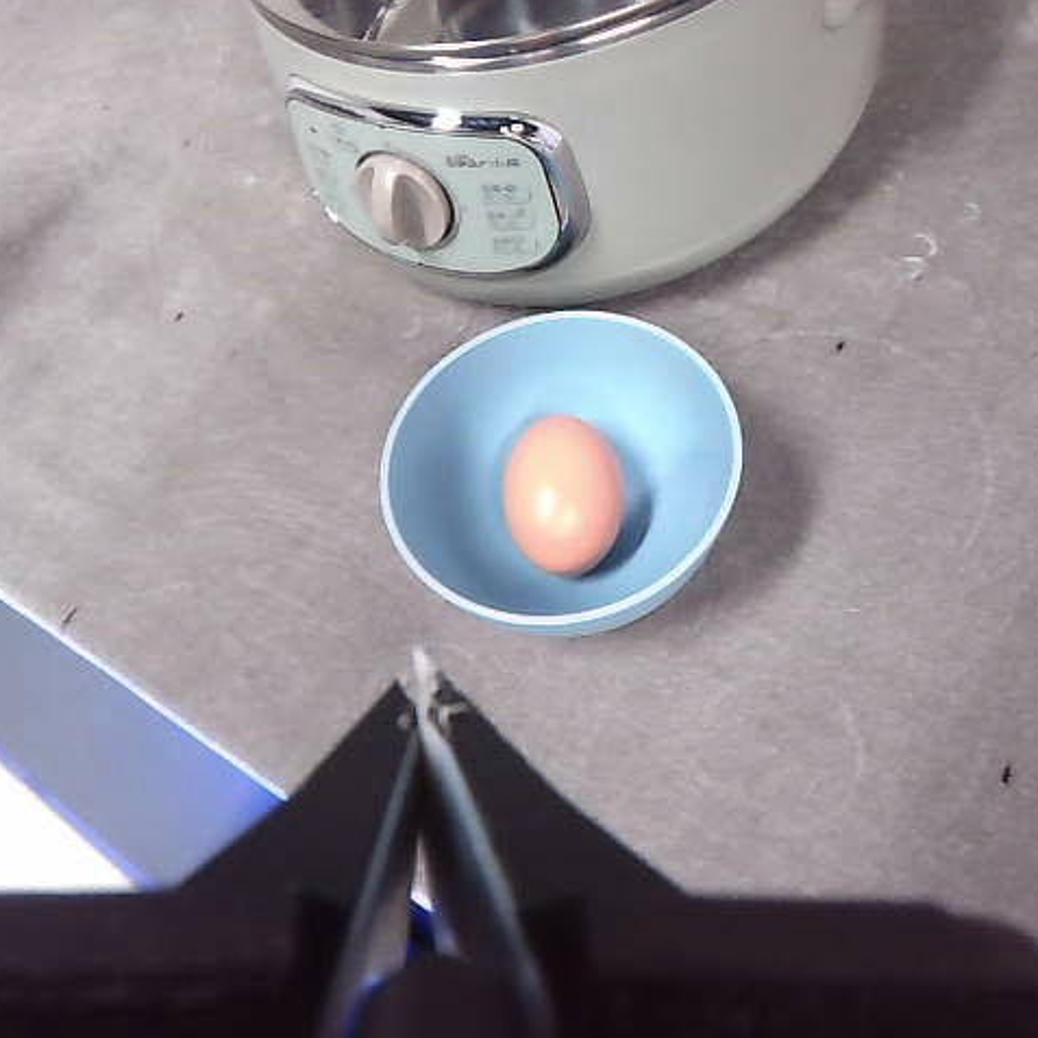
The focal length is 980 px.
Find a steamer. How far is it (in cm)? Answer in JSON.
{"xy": [582, 146], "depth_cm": 32.8}
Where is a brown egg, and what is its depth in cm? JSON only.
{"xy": [560, 490], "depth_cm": 34.0}
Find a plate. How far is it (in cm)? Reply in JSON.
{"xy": [462, 540], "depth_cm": 36.0}
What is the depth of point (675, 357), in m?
0.340
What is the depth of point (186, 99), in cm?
56.3
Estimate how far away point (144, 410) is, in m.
0.462
